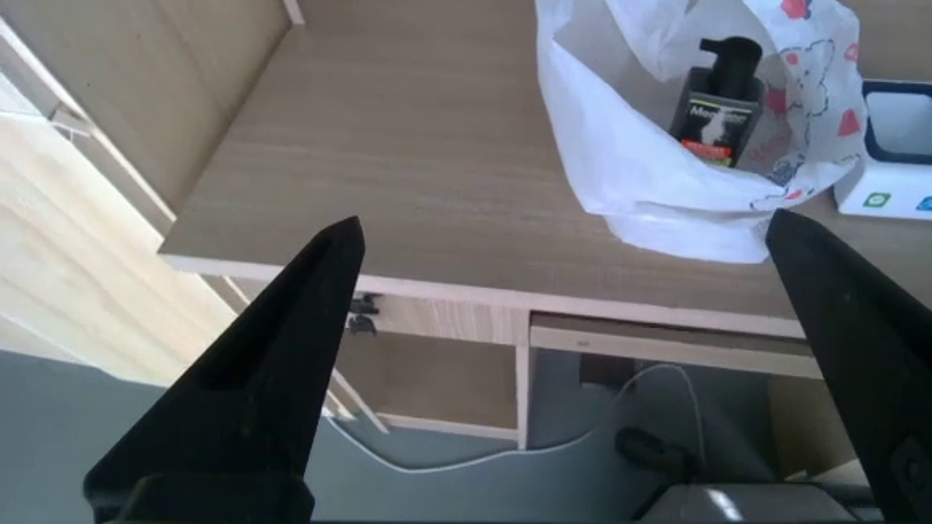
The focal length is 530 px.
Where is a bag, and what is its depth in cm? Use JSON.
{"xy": [645, 132], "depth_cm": 35.1}
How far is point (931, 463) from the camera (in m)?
0.08
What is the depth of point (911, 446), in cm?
8.3
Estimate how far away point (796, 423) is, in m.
0.98
